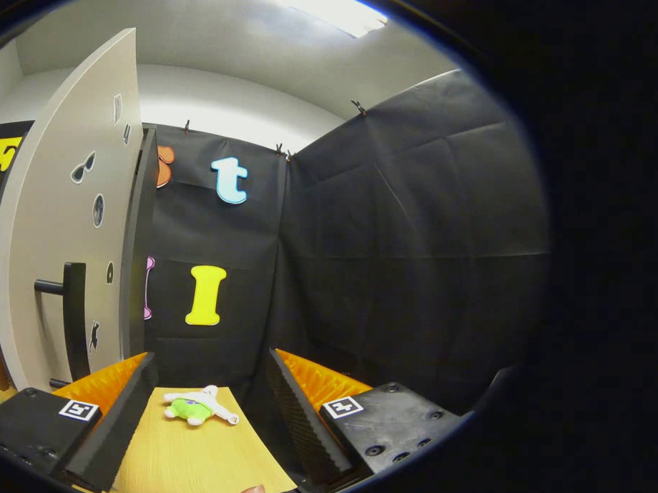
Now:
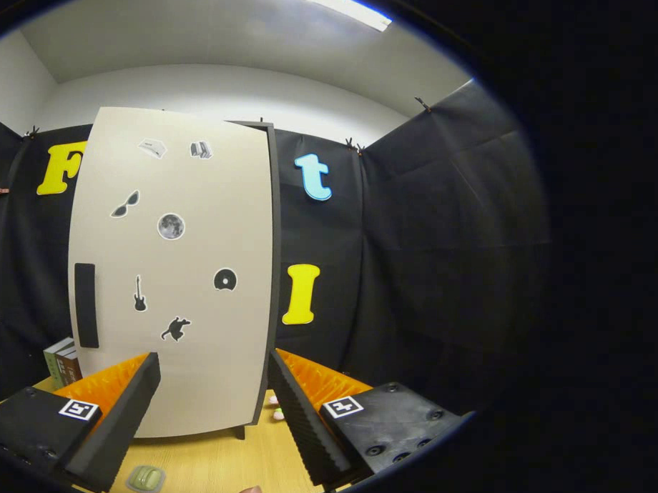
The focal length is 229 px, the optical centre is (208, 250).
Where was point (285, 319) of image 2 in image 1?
[188, 320]
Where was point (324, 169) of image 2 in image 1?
[242, 173]
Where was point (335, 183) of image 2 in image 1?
[254, 187]
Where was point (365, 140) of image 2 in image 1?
[296, 146]
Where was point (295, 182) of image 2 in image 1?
[208, 184]
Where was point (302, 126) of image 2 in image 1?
[232, 130]
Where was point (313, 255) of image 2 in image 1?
[221, 257]
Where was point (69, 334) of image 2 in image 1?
out of view
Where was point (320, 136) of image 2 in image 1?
[248, 140]
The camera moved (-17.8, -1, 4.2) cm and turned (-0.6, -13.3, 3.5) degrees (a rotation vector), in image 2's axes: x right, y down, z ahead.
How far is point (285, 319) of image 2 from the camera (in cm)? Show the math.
Same point in image 1: (188, 320)
Lens distortion: too large to triangulate
Depth ≈ 91.3 cm
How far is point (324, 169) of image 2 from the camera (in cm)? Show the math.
Same point in image 1: (242, 173)
Lens distortion: too large to triangulate
Depth ≈ 96.4 cm
